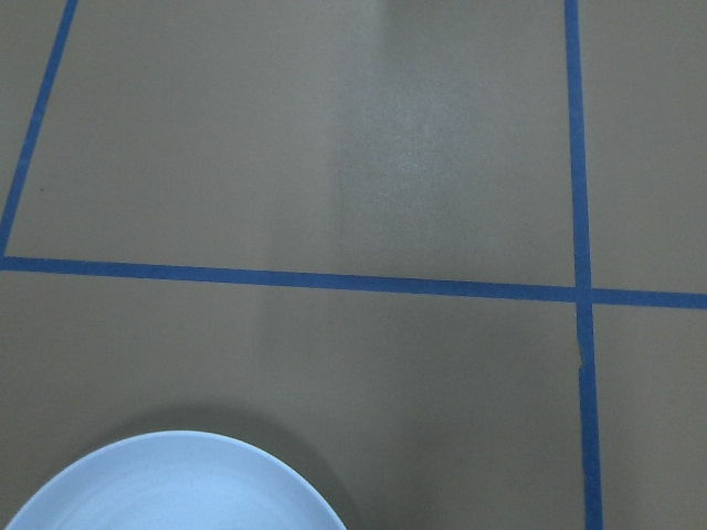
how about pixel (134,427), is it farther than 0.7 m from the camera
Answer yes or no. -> no
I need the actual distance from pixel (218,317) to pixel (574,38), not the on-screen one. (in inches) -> about 12.8 in
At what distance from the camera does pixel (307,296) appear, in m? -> about 0.337 m
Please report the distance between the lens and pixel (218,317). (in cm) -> about 33.8 cm
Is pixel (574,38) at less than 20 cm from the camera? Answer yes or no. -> no
